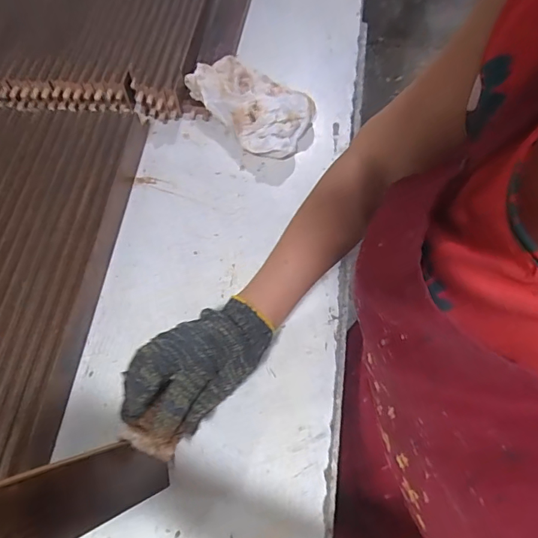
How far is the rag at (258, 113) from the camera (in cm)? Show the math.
Edge pixels: (185, 75), (303, 136)
Actual size ≈ 18.7 cm
Size in pixels = √((303 - 185)² + (136 - 75)²) = 133 px
Focal length ≈ 460 px
Depth = focal length · actual size / size in pixels = 460 · 18.7 / 133 = 64.7 cm
